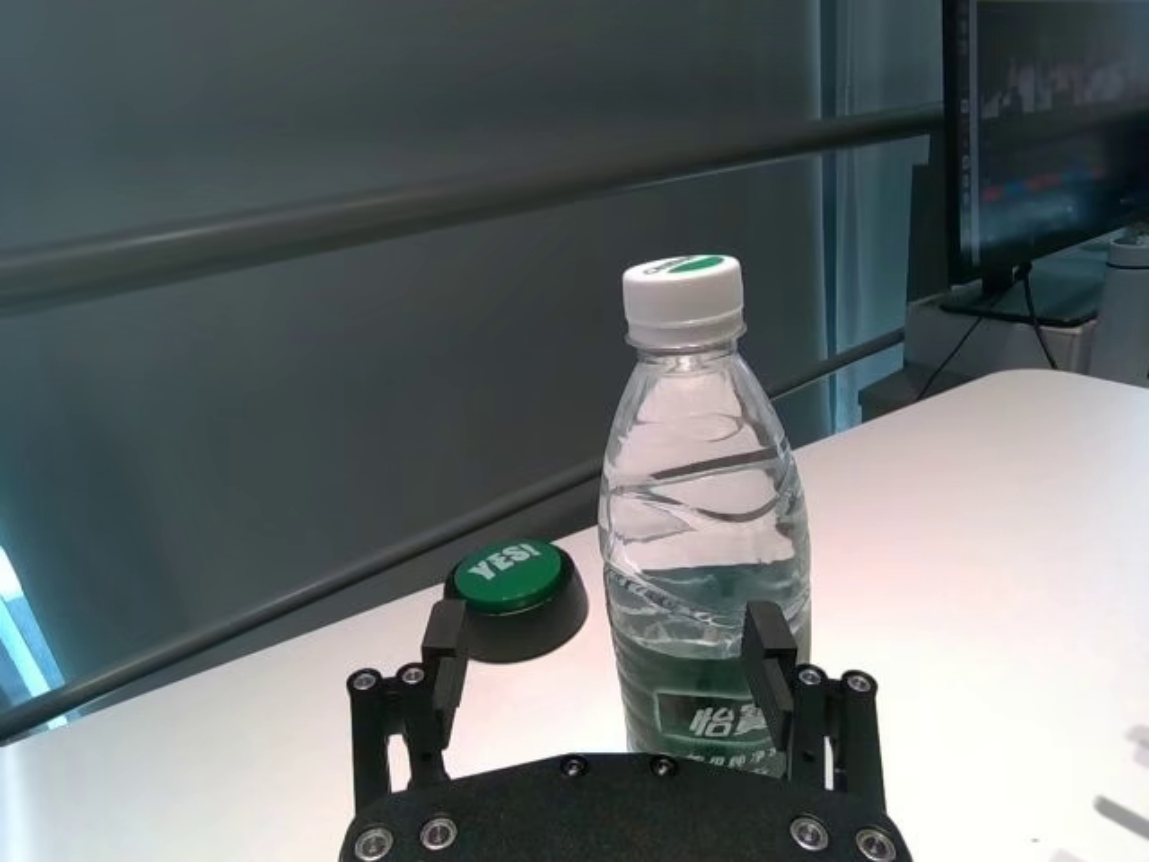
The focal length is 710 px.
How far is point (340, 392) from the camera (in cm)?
92.2
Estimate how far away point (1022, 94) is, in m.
0.914
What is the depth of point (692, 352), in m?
0.186
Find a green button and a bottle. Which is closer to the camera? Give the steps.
Green button: at (505, 579), depth ≈ 40.7 cm
Bottle: at (704, 534), depth ≈ 18.8 cm
Compare the depths: 18.8 < 40.7
Closer: bottle
